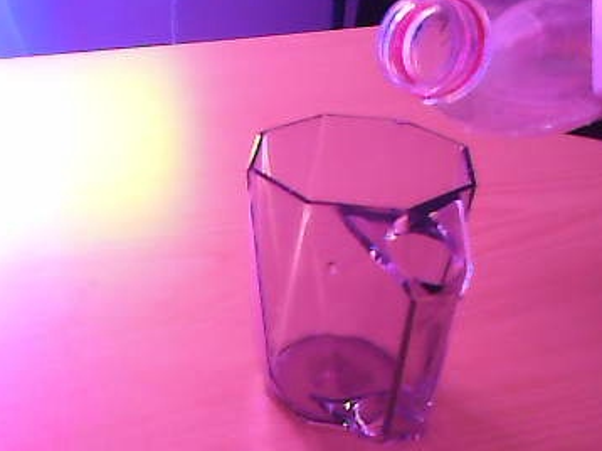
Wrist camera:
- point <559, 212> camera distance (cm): 47.4
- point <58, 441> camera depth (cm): 28.4
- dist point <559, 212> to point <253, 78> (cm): 29.4
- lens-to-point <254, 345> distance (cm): 34.3
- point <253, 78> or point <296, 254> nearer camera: point <296, 254>
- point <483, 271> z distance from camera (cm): 41.1
